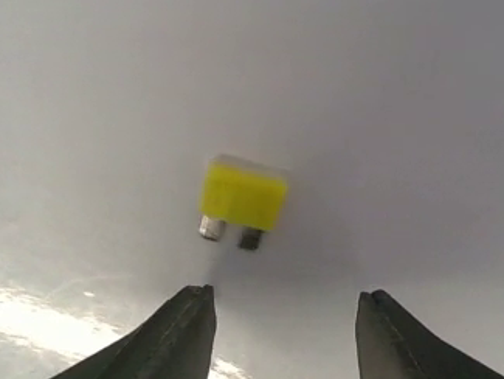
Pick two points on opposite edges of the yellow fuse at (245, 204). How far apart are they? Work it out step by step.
True size ≈ 1.9 cm
Endpoints: (204, 193), (279, 214)
Size in the image = √((279 - 204)² + (214 - 193)²) = 78 px
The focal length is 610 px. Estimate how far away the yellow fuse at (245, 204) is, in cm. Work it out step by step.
Distance from the camera = focal length × true size / size in the image = 610 × 1.9 / 78 = 14.9 cm
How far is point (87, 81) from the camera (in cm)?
13.7
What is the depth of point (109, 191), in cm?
14.5
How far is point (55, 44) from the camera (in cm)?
13.4
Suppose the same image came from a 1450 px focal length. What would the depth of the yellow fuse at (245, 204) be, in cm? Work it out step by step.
Distance from the camera = focal length × true size / size in the image = 1450 × 1.9 / 78 = 35.3 cm
